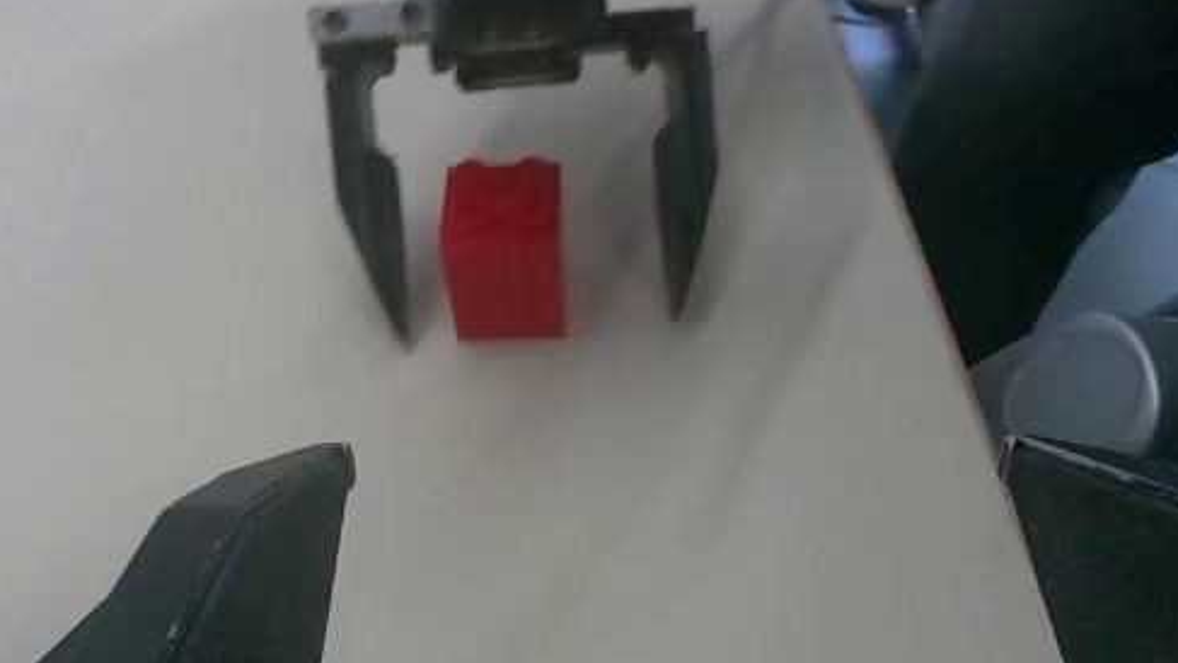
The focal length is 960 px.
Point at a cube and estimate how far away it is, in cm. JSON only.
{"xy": [506, 248], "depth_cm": 23.6}
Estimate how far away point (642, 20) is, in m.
0.234
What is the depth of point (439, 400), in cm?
24.9
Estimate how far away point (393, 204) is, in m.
0.260
